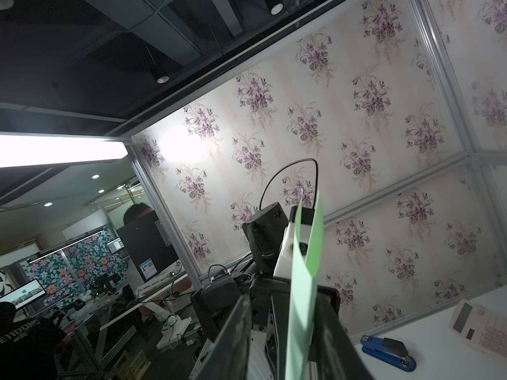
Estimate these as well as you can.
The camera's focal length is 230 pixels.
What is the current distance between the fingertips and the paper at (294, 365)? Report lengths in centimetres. 1.9 centimetres
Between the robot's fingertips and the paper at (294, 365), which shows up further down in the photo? the paper at (294, 365)
